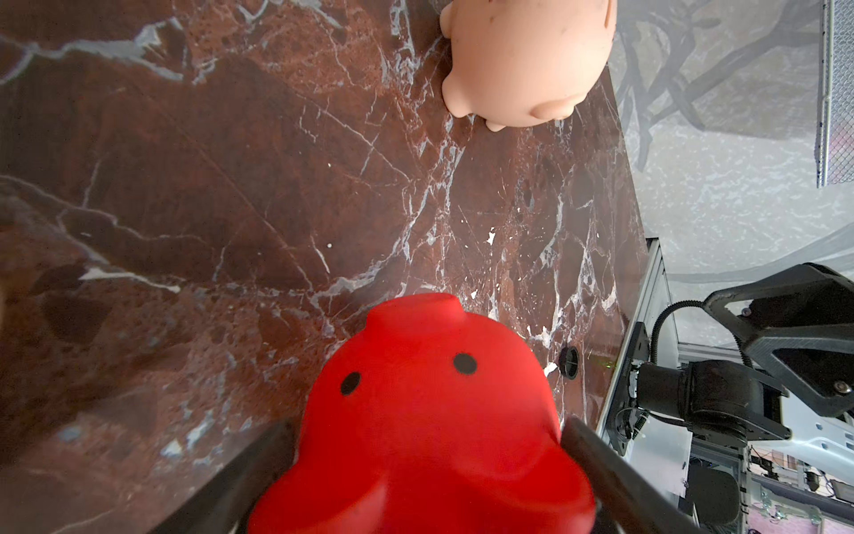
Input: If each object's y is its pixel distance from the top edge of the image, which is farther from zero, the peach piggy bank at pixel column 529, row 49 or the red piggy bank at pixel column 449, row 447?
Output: the red piggy bank
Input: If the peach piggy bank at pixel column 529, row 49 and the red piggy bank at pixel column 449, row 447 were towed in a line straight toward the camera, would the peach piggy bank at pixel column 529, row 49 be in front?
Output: no
